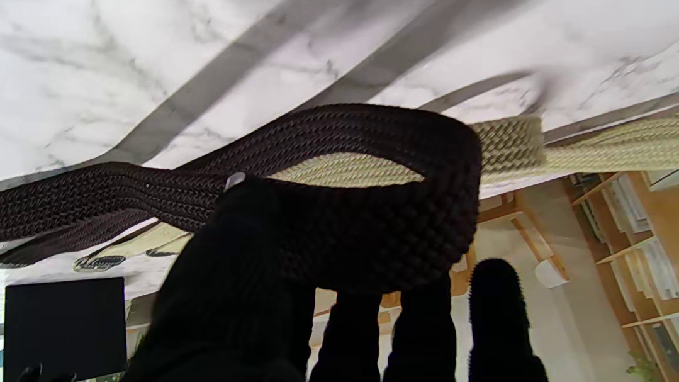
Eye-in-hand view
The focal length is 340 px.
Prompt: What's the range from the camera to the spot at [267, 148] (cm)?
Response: It's roughly 19.5 cm from the lens.

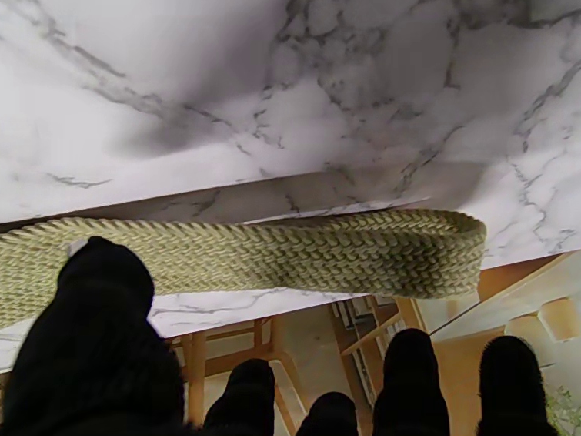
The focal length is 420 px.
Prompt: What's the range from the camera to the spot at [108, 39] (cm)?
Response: It's roughly 10.2 cm from the lens.

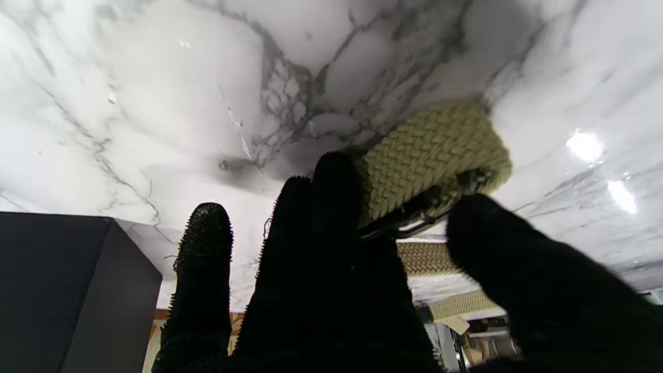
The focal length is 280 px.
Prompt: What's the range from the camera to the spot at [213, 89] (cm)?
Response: It's roughly 10.2 cm from the lens.

